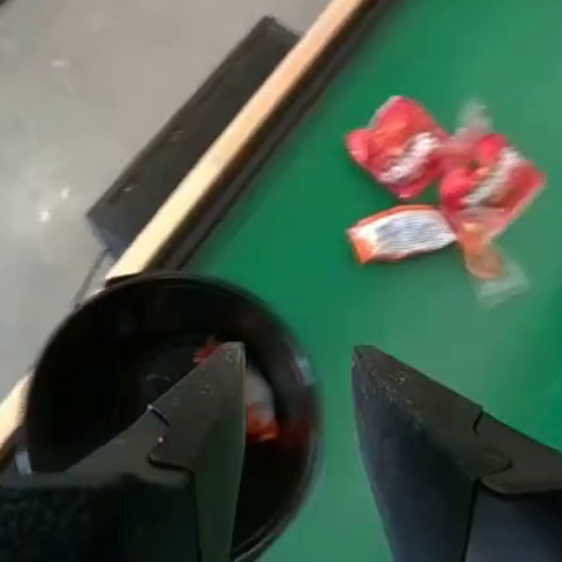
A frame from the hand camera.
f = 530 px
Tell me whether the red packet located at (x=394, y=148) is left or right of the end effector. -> Right.
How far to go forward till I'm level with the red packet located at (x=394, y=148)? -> About 32.1 centimeters.
